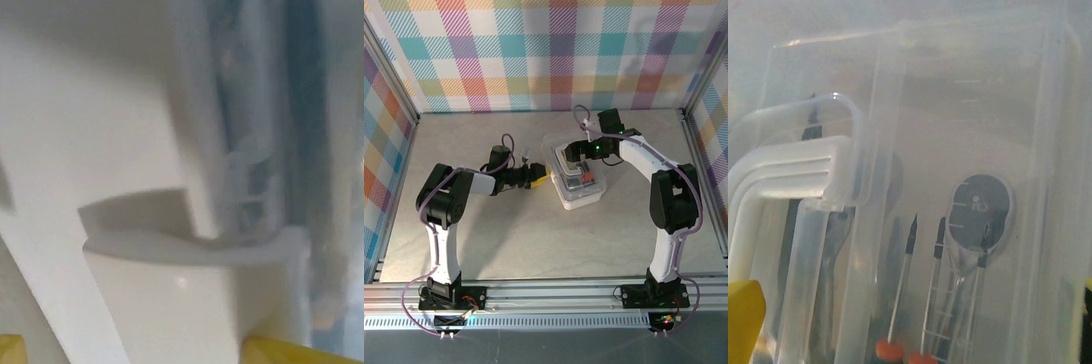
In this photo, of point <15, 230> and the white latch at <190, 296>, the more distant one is point <15, 230>.
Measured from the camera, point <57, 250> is 114 mm away.
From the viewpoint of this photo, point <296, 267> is 85 mm away.
